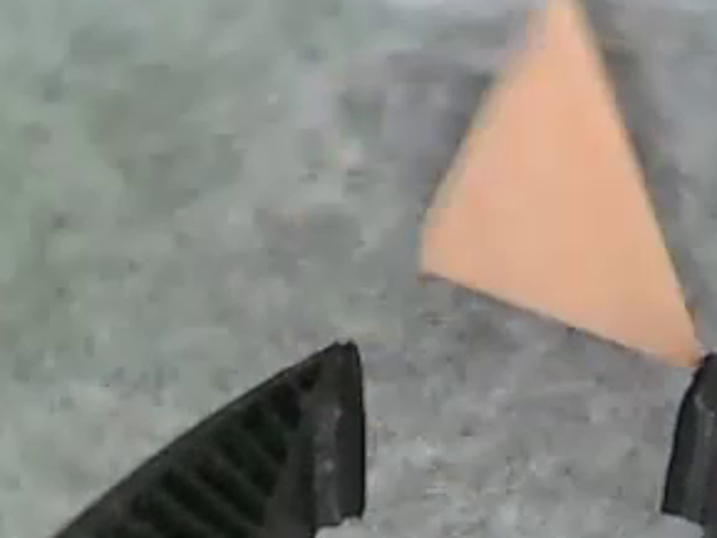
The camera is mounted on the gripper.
From point <40, 516> to the small pale orange triangle at <556, 197> it is 3 inches.
From point <385, 246> to point <152, 246> it is 1 inch.
From point <604, 58> to point <83, 276> it is 3 inches.
The small pale orange triangle at <556, 197> sits 5 inches from the camera.
